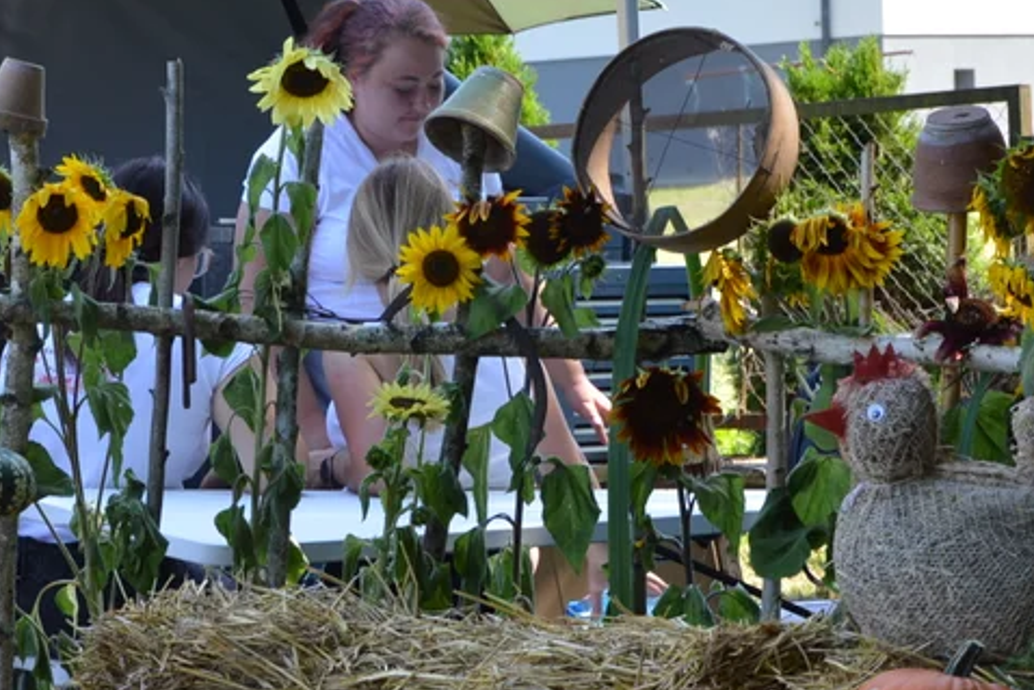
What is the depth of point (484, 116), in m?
3.777
